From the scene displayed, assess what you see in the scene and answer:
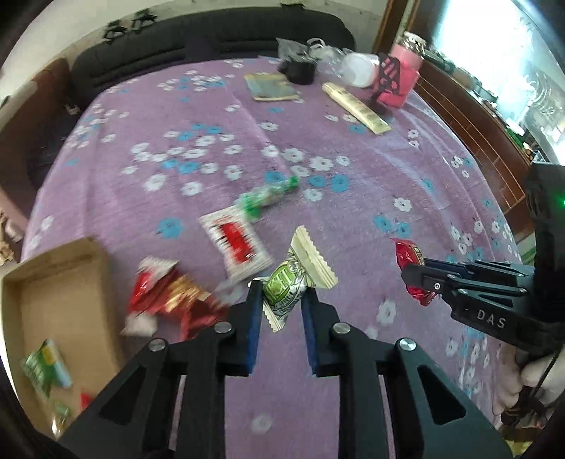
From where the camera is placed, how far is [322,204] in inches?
8.85

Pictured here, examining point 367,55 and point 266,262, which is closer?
point 266,262

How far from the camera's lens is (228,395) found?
0.134 meters

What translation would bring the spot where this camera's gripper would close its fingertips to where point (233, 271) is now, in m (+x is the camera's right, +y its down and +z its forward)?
(-0.038, -0.003, 0.043)

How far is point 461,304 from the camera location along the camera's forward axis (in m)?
0.088

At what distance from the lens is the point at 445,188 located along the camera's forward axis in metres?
0.272

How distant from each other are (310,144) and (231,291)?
0.665ft

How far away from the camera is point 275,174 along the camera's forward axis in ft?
0.768

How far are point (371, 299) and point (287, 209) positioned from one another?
121 millimetres

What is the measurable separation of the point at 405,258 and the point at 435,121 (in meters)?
0.426

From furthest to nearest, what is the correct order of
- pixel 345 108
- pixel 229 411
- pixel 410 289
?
pixel 345 108
pixel 410 289
pixel 229 411

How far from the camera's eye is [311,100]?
32.8 cm

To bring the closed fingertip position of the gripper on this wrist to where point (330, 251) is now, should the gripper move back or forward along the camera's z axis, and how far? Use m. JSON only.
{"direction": "forward", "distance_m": 0.071}

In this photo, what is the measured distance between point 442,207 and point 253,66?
1.503 feet

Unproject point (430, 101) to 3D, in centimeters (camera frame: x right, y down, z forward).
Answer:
(76.1, -66.8, 75.4)

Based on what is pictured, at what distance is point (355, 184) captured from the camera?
24.4 centimetres

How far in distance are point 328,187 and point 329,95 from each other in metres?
0.227

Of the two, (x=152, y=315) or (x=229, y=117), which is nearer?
(x=152, y=315)

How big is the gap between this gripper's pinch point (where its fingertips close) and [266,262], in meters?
0.057

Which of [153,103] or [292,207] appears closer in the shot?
[292,207]

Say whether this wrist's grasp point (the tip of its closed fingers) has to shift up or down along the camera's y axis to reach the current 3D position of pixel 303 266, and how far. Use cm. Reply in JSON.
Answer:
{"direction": "up", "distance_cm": 1.8}

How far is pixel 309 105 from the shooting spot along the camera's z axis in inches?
12.50

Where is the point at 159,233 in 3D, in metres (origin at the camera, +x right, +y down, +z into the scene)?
(-0.118, 0.001, 0.189)

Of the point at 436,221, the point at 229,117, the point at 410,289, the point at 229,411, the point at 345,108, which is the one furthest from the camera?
the point at 345,108

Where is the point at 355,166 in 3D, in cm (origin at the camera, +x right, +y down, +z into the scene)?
(9.5, -8.5, 25.8)

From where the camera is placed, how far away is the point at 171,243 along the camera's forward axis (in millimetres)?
187

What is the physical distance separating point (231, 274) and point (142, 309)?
8.0cm
